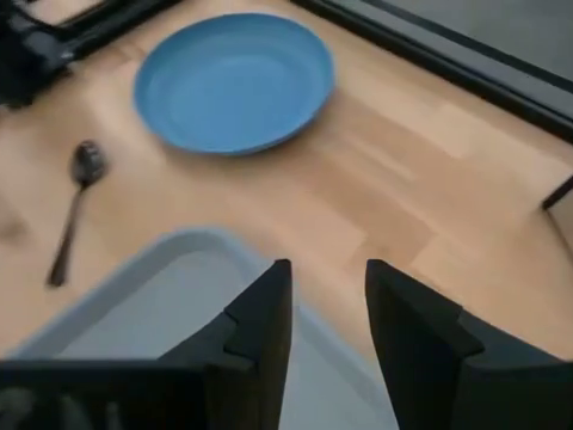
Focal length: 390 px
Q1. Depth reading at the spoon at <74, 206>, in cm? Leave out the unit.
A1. 46.0

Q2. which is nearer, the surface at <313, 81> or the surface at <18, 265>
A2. surface at <18, 265>

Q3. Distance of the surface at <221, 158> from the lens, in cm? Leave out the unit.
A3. 47.6

